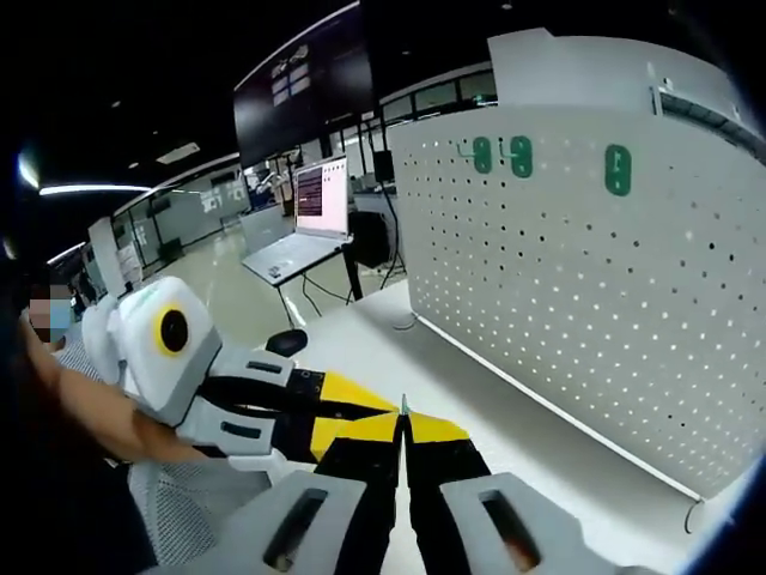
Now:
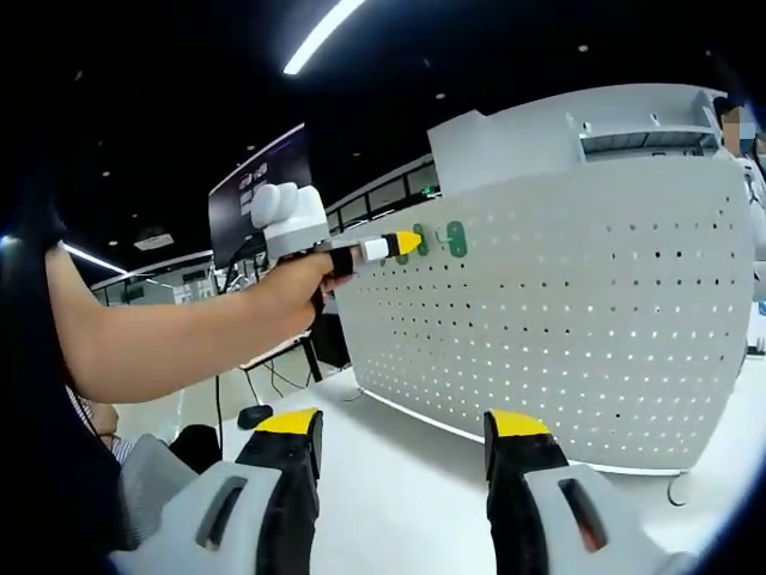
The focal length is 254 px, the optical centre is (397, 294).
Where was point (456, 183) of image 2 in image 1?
[517, 97]
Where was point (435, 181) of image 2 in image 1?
[491, 90]
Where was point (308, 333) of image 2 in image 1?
[350, 239]
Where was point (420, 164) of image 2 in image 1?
[475, 71]
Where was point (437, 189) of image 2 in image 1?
[492, 99]
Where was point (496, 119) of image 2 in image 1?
[565, 42]
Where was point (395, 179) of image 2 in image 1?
[445, 82]
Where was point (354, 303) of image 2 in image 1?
[429, 214]
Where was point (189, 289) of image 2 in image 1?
[218, 192]
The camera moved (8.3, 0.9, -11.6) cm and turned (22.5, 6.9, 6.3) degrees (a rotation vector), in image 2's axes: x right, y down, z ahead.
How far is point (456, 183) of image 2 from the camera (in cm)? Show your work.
Same point in image 1: (517, 97)
Lens distortion: too large to triangulate
Depth ≈ 277.7 cm
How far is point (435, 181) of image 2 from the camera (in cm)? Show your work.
Same point in image 1: (491, 90)
Lens distortion: too large to triangulate
Depth ≈ 370.3 cm
